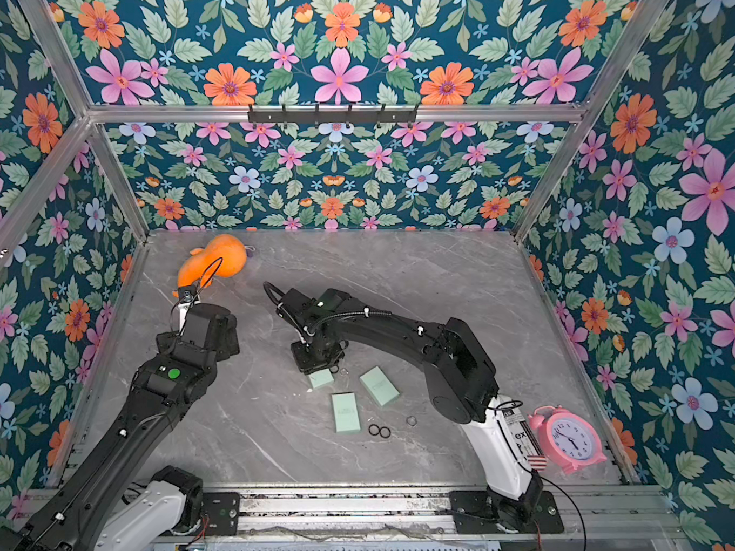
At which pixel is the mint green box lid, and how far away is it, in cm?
(345, 414), 85.6 cm
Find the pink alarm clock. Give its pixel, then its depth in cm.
(568, 439), 81.6 cm
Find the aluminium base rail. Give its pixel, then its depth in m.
(401, 517), 0.753 m
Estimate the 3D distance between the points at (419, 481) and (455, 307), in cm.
45.3
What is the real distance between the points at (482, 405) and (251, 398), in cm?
51.2
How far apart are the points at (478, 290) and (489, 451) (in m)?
0.575
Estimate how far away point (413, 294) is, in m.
1.087
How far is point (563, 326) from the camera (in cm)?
107.7
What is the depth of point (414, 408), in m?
0.886
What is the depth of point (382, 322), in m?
0.616
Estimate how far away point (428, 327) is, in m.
0.576
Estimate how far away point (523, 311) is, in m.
1.051
